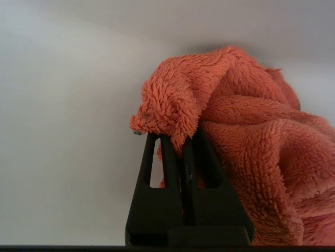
how far away is the spot at pixel 243,42 from the camera in this shot
In metres, please. Format: JSON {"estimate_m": 0.143}
Where along the depth axis is the spot at pixel 295,87, counting from the camera, in metres? Format: JSON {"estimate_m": 0.147}
Can you tell if the spot at pixel 319,111 is more than 0.09 m away from the camera? Format: JSON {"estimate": true}
is the camera less than 0.4 m away from the spot at pixel 130,110
Format: JSON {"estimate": true}
